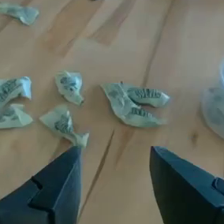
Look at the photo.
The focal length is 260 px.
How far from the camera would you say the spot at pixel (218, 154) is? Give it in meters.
That's 0.275 m.

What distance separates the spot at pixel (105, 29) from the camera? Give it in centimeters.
It's about 35.3 cm away.

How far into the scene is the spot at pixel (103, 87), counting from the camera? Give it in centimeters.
About 28.9 cm.

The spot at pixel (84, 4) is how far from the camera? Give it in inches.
The depth is 14.8 in.

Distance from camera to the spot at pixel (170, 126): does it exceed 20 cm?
yes

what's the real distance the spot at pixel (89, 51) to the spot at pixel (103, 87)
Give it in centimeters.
It comes to 6.2 cm.

